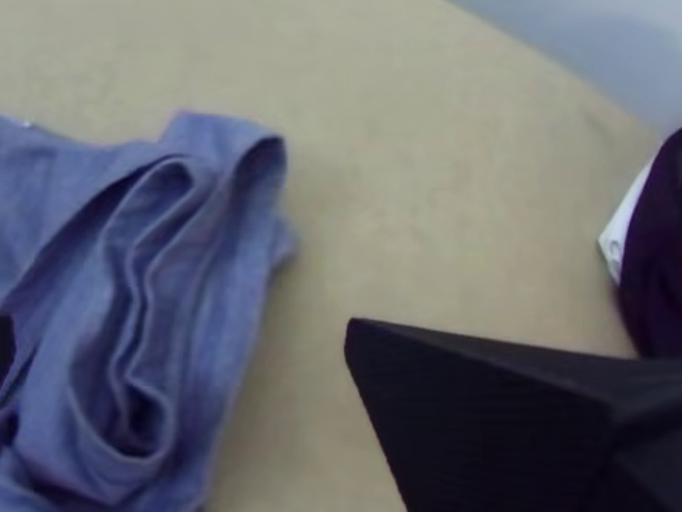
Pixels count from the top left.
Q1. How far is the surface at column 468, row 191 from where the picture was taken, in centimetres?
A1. The camera is 32.5 centimetres from the surface at column 468, row 191.

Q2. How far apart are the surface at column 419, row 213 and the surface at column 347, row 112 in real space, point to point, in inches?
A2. That's roughly 2.9 inches.

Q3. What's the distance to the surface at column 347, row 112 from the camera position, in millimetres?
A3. Around 310 millimetres.

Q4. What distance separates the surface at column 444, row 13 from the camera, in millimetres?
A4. Depth: 375 millimetres.

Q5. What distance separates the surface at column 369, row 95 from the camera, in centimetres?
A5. Roughly 32.0 centimetres.

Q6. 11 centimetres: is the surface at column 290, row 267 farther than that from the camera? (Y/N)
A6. Y.

